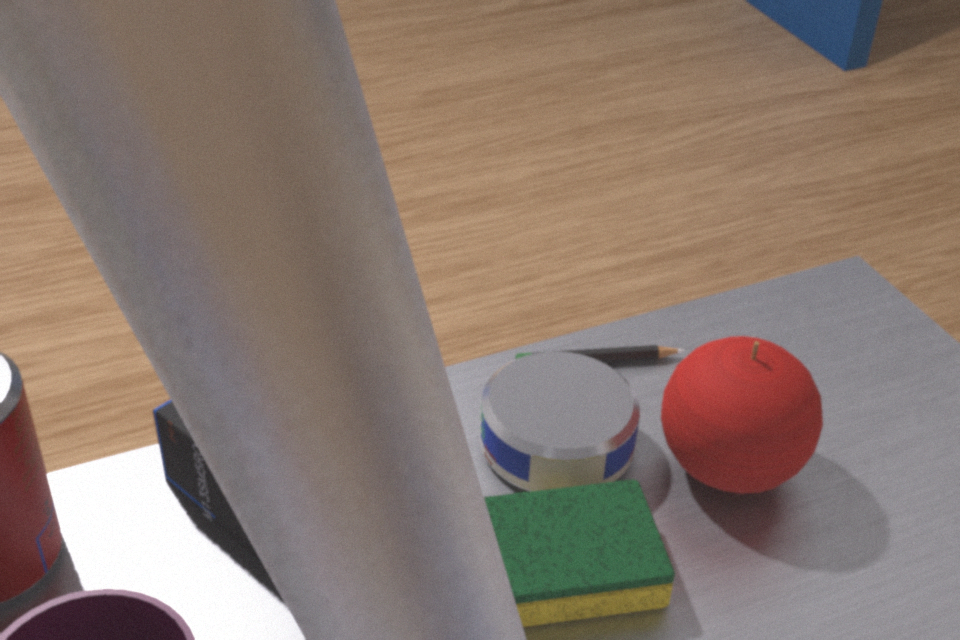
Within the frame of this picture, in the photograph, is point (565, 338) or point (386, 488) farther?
point (565, 338)

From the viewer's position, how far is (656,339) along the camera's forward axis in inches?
30.10

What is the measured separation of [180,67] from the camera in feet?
0.529

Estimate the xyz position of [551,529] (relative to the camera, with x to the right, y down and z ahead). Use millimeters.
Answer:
(35, 102, 609)

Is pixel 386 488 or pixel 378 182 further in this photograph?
pixel 386 488

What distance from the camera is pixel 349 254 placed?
197mm

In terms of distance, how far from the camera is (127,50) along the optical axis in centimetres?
15.8

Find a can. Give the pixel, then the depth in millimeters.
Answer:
(558, 421), 654 millimeters

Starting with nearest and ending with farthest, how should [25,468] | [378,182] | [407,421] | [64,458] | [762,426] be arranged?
[378,182] < [407,421] < [25,468] < [762,426] < [64,458]

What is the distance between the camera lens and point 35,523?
58.3 centimetres

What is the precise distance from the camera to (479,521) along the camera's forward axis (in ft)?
0.886

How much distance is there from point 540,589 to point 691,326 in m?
0.252

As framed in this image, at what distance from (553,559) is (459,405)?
0.143 m

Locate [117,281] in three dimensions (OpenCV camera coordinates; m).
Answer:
(-0.057, -0.006, 0.196)

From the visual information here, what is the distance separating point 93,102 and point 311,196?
3.5 cm

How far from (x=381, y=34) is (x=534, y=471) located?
220.9 centimetres

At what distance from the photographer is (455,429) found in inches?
9.83

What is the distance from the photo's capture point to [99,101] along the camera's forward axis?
0.535ft
